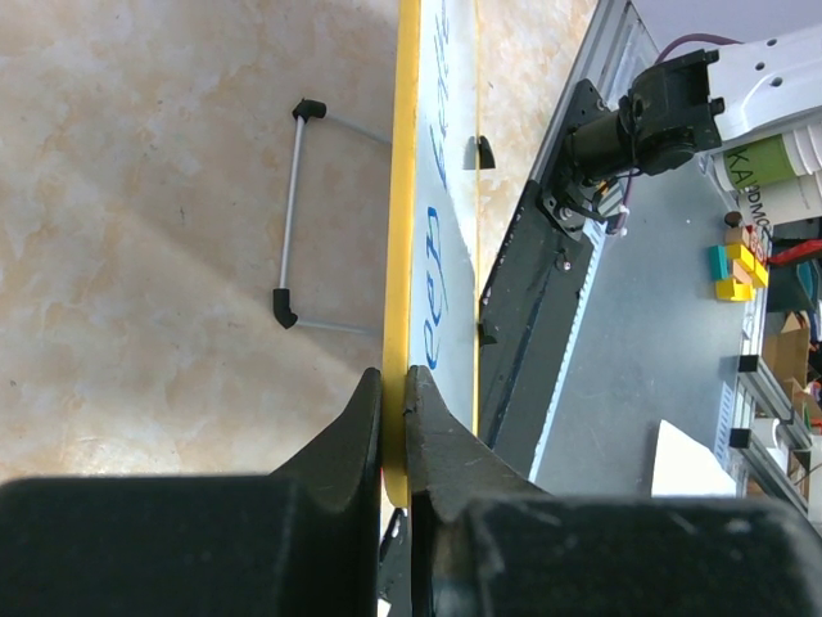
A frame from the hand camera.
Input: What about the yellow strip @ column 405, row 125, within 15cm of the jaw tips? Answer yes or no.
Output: Yes.
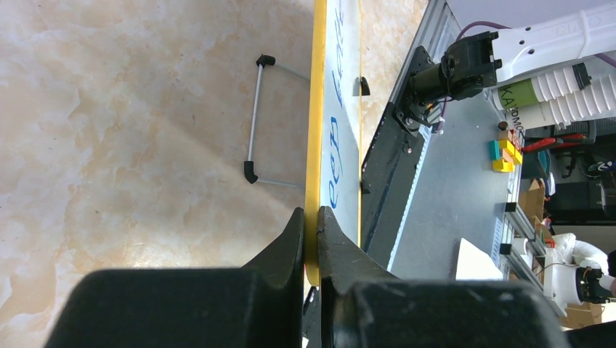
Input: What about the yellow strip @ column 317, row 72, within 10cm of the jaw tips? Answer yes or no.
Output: Yes.
